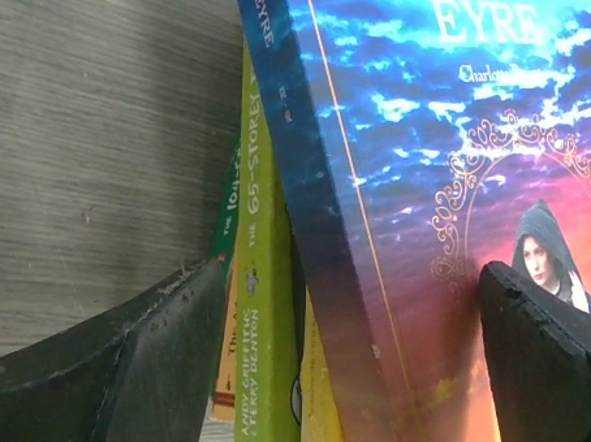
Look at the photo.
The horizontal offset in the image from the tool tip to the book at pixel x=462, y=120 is 3.2 centimeters right.
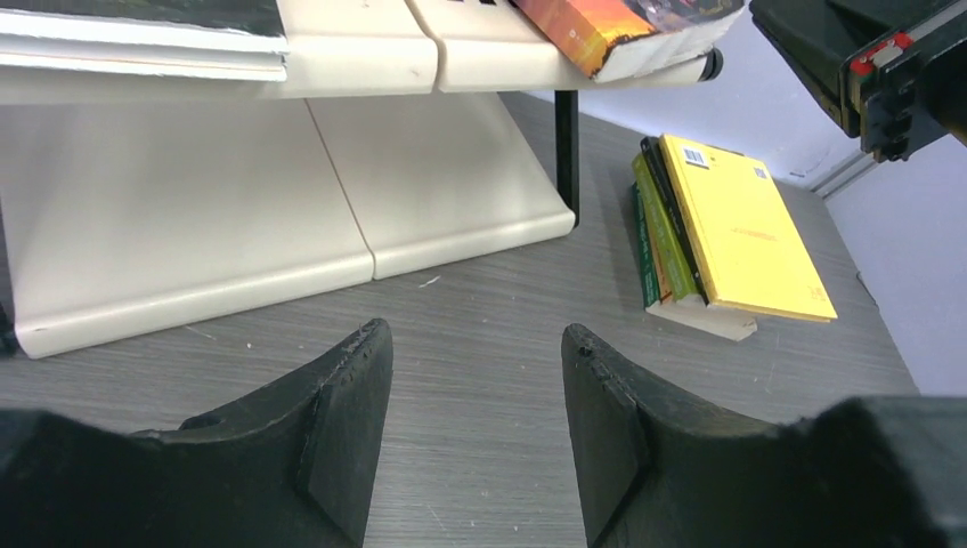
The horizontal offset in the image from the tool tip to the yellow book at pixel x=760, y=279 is 27.0 centimeters right.
